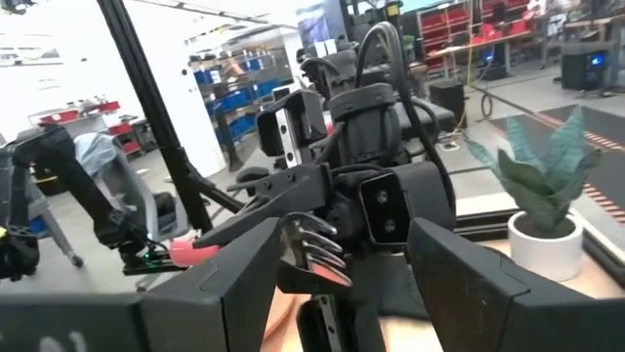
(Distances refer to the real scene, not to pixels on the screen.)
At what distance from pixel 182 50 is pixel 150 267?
4288mm

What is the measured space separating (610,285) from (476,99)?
5634 mm

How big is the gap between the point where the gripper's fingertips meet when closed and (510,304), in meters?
0.058

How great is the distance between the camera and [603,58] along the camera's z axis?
4.487 metres

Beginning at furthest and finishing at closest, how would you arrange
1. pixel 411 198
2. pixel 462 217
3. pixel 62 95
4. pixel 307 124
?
pixel 62 95 > pixel 462 217 > pixel 307 124 > pixel 411 198

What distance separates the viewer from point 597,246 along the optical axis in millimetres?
515

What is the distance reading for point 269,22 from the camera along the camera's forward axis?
5.261m

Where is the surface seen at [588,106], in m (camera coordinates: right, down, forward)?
(3.592, -0.975, 4.128)

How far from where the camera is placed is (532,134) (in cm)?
366.8

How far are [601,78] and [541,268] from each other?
5.766m

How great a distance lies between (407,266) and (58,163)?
2.388 feet

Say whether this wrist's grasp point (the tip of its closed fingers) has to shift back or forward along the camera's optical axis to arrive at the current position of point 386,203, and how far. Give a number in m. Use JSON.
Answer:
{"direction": "forward", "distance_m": 0.087}

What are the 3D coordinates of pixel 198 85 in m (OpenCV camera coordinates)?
(-1.817, -1.465, 4.891)

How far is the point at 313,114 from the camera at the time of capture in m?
0.216

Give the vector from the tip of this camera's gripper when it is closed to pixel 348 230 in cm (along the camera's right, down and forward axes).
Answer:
(1.0, 1.4, 9.6)

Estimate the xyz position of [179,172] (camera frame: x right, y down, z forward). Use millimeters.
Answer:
(-293, -16, 676)

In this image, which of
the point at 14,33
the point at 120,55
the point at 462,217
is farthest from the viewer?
the point at 14,33

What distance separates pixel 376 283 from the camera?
1.864 ft

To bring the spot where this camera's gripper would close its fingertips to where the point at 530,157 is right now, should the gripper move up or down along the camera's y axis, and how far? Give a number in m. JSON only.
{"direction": "up", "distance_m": 0.049}

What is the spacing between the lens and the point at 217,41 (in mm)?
5130

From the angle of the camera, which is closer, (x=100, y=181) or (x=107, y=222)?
(x=107, y=222)

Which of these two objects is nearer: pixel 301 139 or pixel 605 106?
pixel 301 139

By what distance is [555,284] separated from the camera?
0.062 meters

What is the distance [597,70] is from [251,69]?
5.260 m

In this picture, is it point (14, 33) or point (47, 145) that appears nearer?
point (47, 145)

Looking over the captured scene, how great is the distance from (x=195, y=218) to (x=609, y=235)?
237.2 centimetres

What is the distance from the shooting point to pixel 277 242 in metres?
0.098
